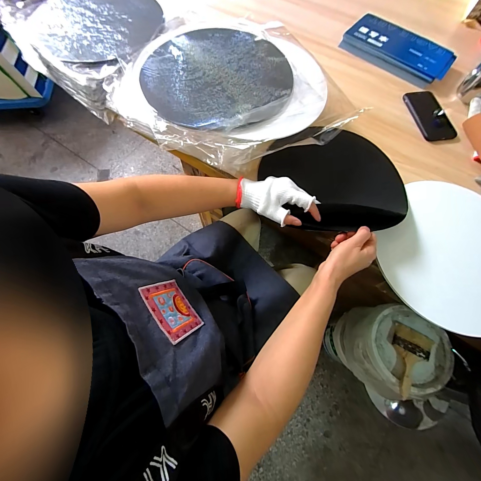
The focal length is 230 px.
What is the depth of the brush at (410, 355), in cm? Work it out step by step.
Edge pixels: (424, 334), (402, 400)
Real size across the line of sight ≈ 20.6 cm
Apparent size = √((424 − 402)² + (400 − 334)²) = 70 px
Distance from the camera = focal length × real size / apparent size = 230 × 20.6 / 70 = 67.7 cm
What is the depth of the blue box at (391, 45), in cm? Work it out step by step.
Edge pixels: (350, 27), (445, 74)
Real size across the line of sight ≈ 29.0 cm
Apparent size = √((445 − 350)² + (74 − 27)²) = 106 px
Distance from the camera = focal length × real size / apparent size = 230 × 29.0 / 106 = 62.9 cm
